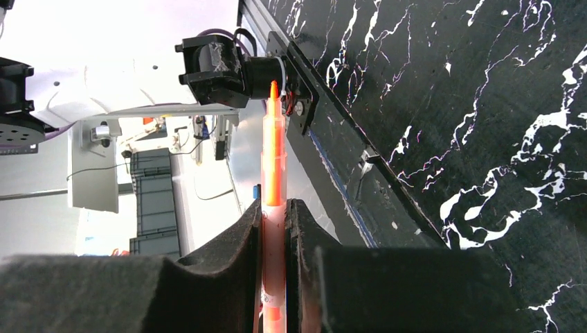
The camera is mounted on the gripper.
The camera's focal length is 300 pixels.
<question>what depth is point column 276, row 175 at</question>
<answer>12.1 cm.</answer>
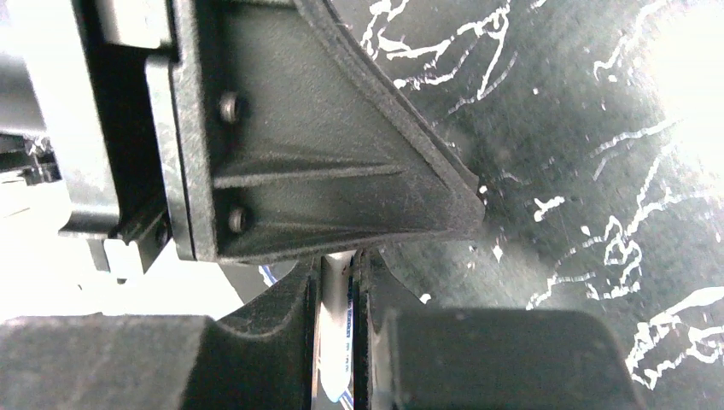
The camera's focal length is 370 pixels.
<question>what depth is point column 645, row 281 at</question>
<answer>16.0 cm.</answer>
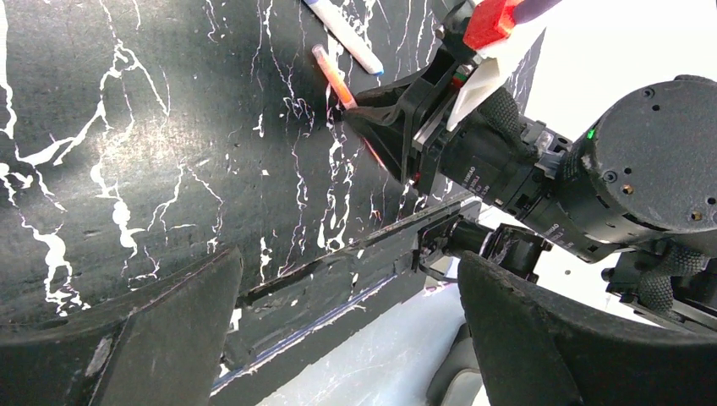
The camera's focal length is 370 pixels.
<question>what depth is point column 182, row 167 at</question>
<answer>21.8 cm.</answer>
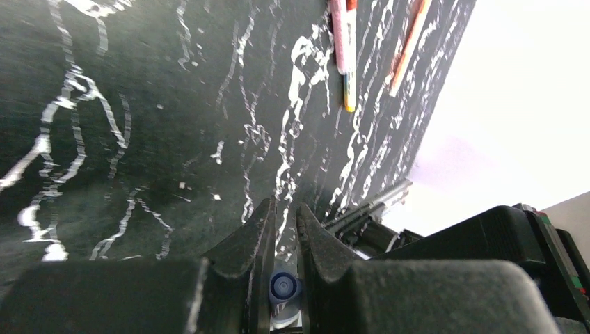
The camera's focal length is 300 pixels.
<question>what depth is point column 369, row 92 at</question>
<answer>35.0 cm.</answer>
